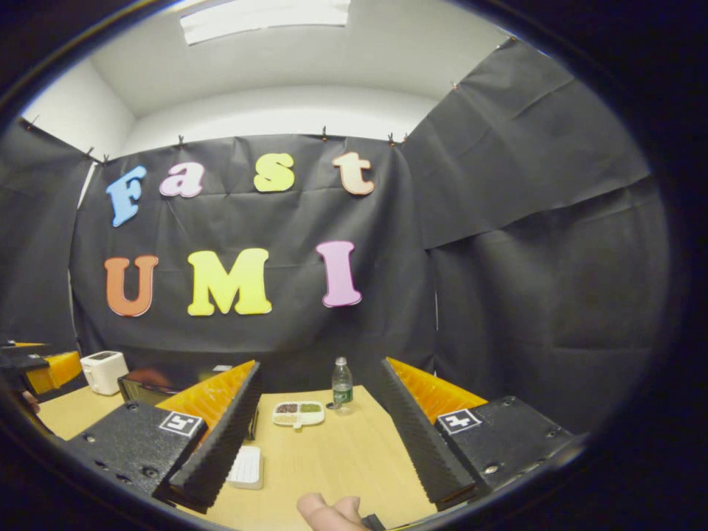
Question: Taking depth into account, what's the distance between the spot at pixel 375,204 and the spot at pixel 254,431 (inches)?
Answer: Roughly 43.6 inches

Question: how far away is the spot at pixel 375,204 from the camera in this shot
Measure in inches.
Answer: Roughly 42.5 inches

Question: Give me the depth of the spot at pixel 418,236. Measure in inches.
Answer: Roughly 43.7 inches

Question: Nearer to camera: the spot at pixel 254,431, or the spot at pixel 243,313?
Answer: The spot at pixel 254,431

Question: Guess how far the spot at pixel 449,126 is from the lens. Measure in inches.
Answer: Roughly 31.9 inches

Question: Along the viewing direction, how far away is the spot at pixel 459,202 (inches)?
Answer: Roughly 33.8 inches

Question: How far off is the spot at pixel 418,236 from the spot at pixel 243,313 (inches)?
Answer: Roughly 34.6 inches

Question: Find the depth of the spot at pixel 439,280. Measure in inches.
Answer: Roughly 40.2 inches

